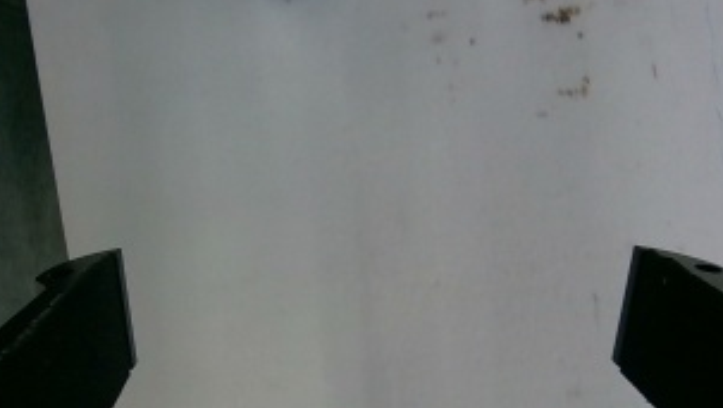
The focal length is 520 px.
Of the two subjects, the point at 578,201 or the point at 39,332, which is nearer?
the point at 39,332

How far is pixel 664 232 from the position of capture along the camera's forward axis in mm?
240

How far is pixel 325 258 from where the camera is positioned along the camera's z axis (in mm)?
235

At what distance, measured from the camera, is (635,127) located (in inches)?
9.45

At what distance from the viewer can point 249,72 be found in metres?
0.236

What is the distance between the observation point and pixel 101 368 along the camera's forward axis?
8.2 centimetres

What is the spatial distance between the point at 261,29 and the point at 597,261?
18.3 cm

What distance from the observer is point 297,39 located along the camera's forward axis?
23.7 cm

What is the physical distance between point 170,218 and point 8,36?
0.598 feet

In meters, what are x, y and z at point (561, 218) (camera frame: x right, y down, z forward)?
(0.088, 0.007, 0.238)

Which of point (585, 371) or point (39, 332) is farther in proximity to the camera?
point (585, 371)

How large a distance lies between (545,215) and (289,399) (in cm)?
14.3

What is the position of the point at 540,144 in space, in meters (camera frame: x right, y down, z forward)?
(0.078, -0.026, 0.239)

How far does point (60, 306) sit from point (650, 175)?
0.791 ft

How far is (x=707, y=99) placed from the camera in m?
0.241

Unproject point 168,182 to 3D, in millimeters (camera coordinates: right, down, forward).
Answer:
(-90, -10, 234)

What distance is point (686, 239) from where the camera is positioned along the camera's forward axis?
240 millimetres

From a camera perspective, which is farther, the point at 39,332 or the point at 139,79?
the point at 139,79

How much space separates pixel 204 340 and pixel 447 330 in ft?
0.369

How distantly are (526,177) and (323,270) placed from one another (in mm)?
100

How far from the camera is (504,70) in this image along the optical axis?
0.239m
